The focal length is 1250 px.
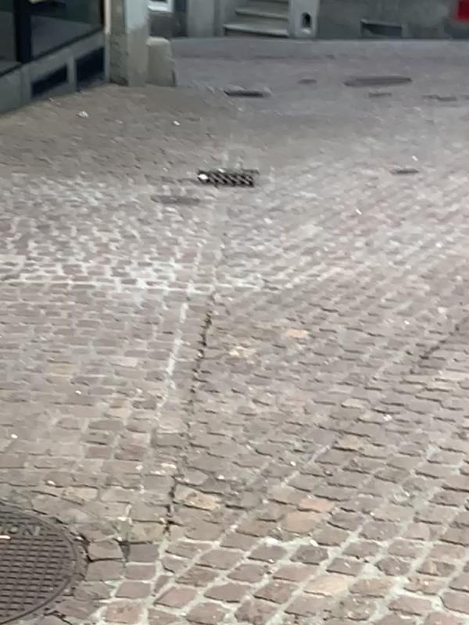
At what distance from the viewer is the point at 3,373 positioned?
14.7 ft

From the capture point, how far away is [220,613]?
2884mm

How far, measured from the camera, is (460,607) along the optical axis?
2.85 metres

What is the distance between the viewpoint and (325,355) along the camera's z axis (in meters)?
4.67

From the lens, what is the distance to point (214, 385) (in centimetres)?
441

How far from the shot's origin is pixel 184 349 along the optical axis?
4.77 m

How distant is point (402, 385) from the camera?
4.35 meters

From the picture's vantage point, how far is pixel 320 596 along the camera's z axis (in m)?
2.95
